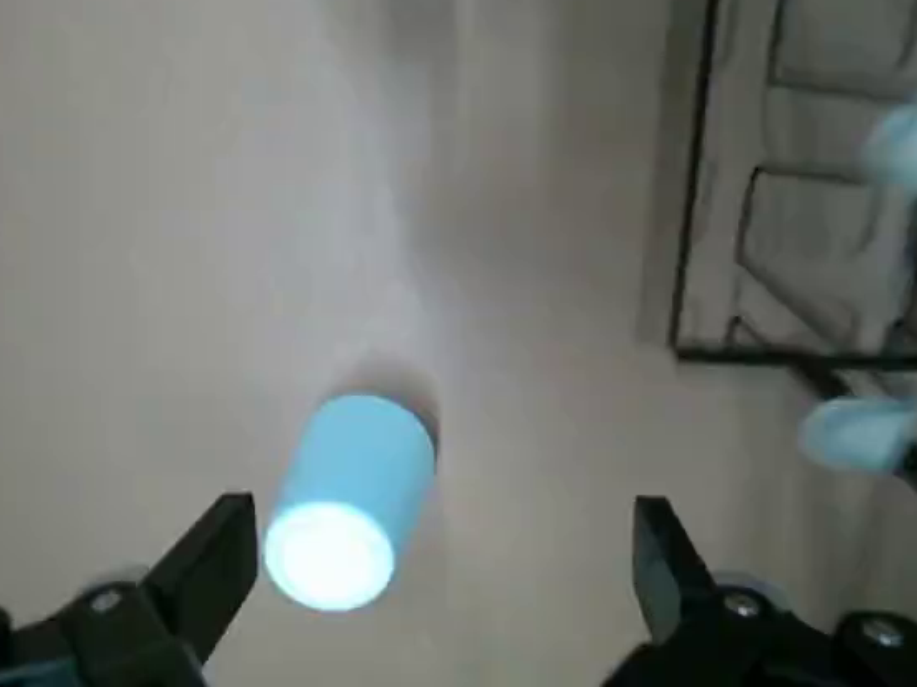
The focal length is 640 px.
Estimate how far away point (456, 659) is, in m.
0.388
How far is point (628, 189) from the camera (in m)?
0.304
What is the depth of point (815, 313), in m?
0.316
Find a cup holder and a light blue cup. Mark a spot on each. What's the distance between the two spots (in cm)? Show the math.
Cup holder: pixel (811, 191), depth: about 30.0 cm
Light blue cup: pixel (348, 500), depth: about 27.3 cm
Offset in the image plane: about 25.2 cm
Depth offset = 30.0 - 27.3 = 2.7 cm
Total distance = sqrt(offset in the image plane^2 + depth offset^2) = sqrt(25.2^2 + 2.7^2) = 25.3 cm
